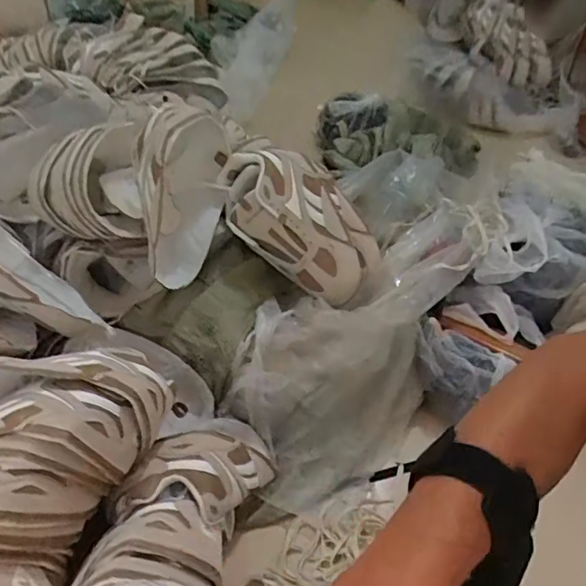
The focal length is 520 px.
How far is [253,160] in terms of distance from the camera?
2.502 ft

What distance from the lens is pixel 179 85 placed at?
1.12 m

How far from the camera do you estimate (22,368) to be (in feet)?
1.87

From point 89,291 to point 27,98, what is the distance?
311 millimetres

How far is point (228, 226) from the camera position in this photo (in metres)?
0.79

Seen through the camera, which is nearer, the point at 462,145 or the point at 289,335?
the point at 289,335

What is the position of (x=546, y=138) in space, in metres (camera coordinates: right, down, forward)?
(0.750, -0.456, 1.541)

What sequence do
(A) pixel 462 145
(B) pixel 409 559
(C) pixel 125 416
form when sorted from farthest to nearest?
(A) pixel 462 145 → (C) pixel 125 416 → (B) pixel 409 559

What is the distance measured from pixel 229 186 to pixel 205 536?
0.47 meters

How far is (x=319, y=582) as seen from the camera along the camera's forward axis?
25.98 inches

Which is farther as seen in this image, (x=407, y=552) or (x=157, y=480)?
(x=157, y=480)

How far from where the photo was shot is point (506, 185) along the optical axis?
1105 millimetres

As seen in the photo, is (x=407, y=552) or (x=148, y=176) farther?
(x=148, y=176)

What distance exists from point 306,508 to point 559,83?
175.1cm

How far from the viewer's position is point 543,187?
1.09m

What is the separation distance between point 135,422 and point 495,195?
2.871ft

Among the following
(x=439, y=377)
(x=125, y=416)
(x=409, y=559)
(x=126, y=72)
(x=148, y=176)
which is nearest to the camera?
(x=409, y=559)

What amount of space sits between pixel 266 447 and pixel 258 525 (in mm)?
103

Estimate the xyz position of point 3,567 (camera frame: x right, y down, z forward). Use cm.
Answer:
(-29.2, 27.7, 52.6)

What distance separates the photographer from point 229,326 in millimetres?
761

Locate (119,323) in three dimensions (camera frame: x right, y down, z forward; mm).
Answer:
(-268, 47, 805)

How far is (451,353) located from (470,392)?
0.214ft

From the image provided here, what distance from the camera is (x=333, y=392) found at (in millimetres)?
752
